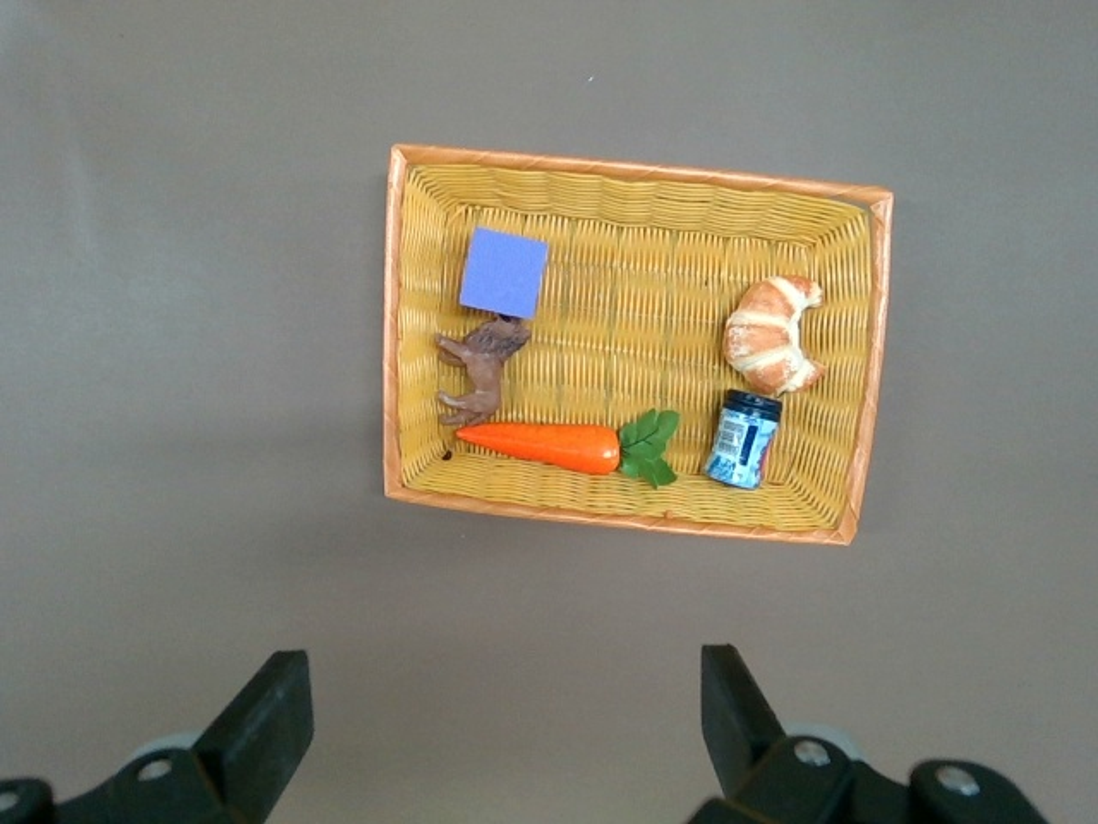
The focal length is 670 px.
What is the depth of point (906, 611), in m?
0.618
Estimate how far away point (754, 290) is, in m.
0.552
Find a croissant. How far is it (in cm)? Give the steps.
Location: (764, 352)
Endpoints: (771, 279), (773, 394)
Size in the image = sqrt((773 - 771)**2 + (394 - 279)**2) = 115 px
True size ~ 9.5 cm
Depth = focal length * true size / size in the image = 670 * 9.5 / 115 = 55.3 cm
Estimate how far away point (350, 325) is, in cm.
59.3
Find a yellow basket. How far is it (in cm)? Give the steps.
Location: (657, 248)
Endpoints: (386, 324), (880, 367)
Size in the image = sqrt((880 - 386)**2 + (367 - 324)**2) = 496 px
True size ~ 39.5 cm
Depth = focal length * true size / size in the image = 670 * 39.5 / 496 = 53.4 cm
